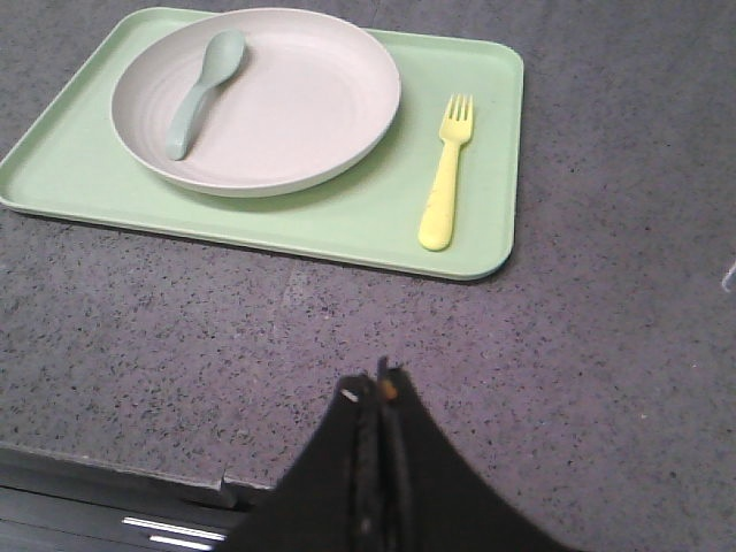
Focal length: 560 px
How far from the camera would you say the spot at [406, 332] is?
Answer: It's 13.6 in away.
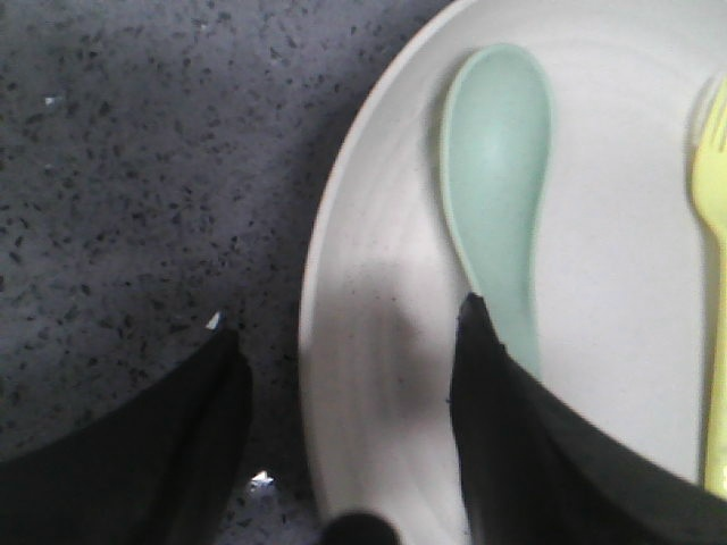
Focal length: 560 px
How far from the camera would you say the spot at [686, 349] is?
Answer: It's 7.9 in away.
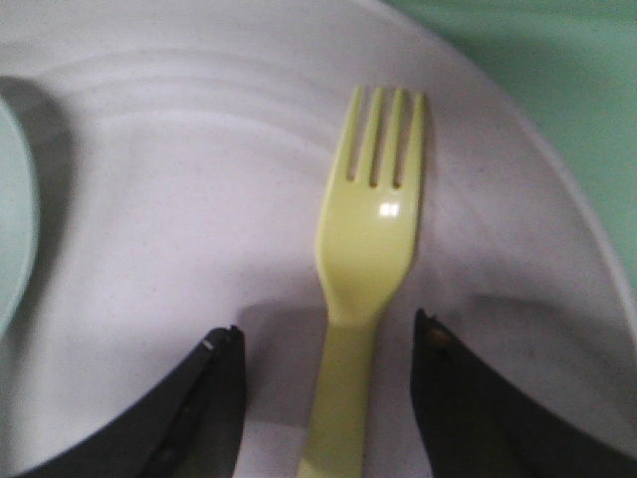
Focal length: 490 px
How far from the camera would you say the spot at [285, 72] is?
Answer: It's 4.9 in away.
